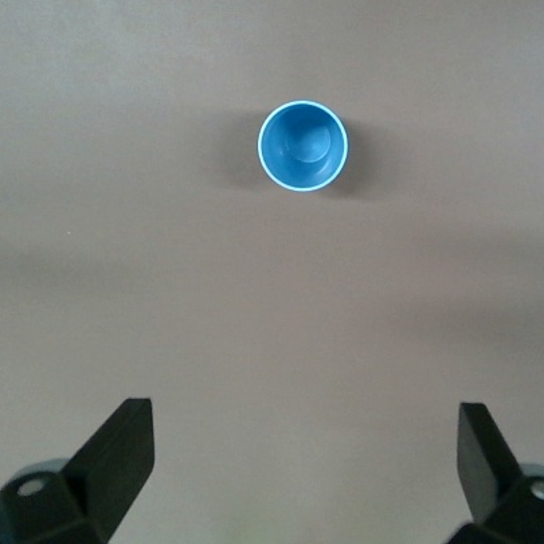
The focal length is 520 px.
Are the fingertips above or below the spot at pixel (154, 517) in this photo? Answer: Above
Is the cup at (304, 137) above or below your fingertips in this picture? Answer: Above
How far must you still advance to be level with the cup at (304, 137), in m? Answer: Roughly 0.401m
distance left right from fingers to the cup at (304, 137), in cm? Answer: Left by 2.8cm
